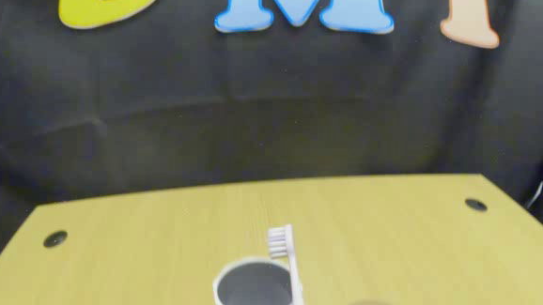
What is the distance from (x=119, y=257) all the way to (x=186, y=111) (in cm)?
42.4

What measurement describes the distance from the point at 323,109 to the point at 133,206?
50.8cm

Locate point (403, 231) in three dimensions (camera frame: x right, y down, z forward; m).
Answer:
(0.238, 0.151, 0.484)

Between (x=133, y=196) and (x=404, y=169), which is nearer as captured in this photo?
(x=133, y=196)

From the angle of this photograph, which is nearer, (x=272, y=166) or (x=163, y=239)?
(x=163, y=239)

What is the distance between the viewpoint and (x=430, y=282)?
0.357 m

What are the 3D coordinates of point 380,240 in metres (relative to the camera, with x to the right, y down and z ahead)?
(0.186, 0.162, 0.461)

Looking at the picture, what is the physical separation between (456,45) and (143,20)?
0.814 m

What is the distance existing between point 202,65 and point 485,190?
0.804 meters

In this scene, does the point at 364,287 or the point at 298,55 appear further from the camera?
the point at 298,55

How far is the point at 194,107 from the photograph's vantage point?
716 millimetres

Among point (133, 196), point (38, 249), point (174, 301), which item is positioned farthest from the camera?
point (133, 196)

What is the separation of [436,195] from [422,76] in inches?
14.45

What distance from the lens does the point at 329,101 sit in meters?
0.732

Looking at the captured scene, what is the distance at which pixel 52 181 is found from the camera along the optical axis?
0.724 meters

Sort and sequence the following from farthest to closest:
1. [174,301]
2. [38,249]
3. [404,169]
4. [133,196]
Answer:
[404,169]
[133,196]
[38,249]
[174,301]

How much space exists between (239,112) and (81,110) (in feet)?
1.400

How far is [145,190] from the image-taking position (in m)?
0.762

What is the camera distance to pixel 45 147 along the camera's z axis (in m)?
0.700

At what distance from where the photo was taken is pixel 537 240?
43.0 cm

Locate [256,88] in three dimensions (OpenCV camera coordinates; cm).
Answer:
(-3.5, -17.7, 71.2)

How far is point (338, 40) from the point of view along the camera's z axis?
0.688 metres

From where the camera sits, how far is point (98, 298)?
33.2cm
